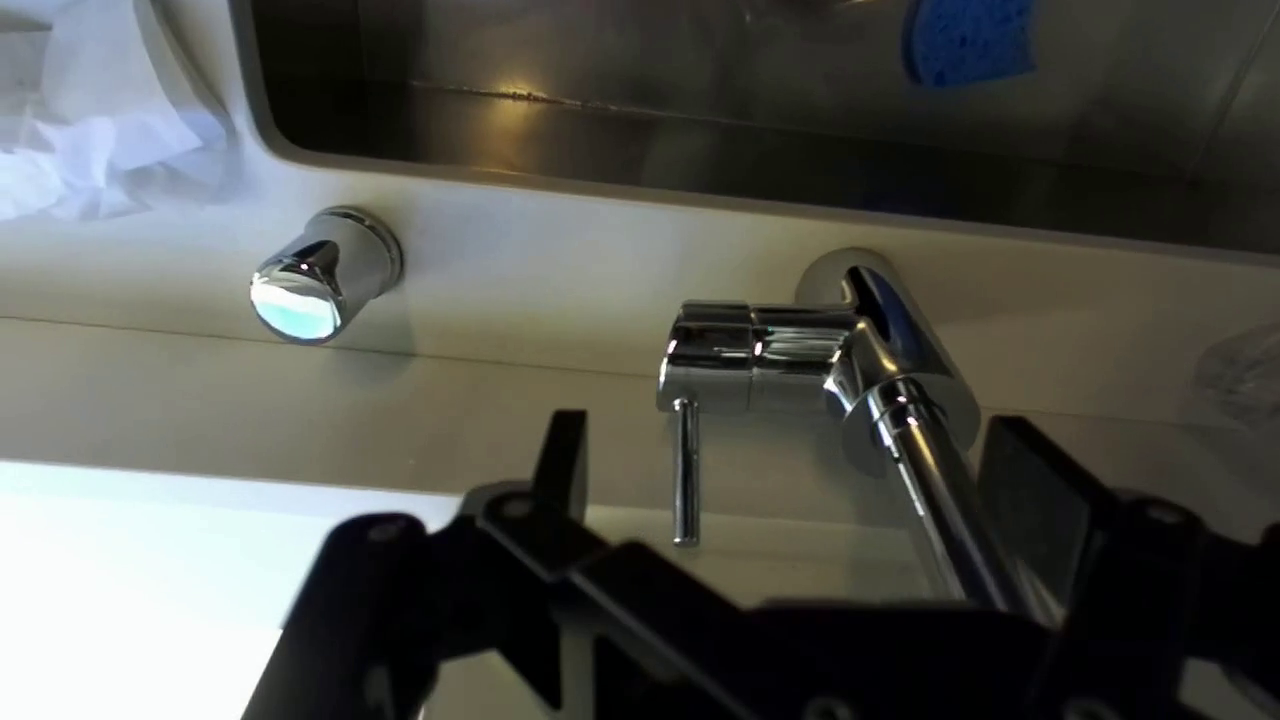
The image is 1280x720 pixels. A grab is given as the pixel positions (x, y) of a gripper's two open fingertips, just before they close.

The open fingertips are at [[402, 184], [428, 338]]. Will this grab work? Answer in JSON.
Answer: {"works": false, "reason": "misses"}

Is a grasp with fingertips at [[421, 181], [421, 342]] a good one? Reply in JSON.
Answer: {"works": false, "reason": "misses"}

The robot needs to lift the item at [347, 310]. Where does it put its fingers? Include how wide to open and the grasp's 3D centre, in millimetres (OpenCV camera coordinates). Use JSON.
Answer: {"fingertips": [[267, 223], [386, 316]], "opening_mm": 63, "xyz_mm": [-142, -42, 330]}

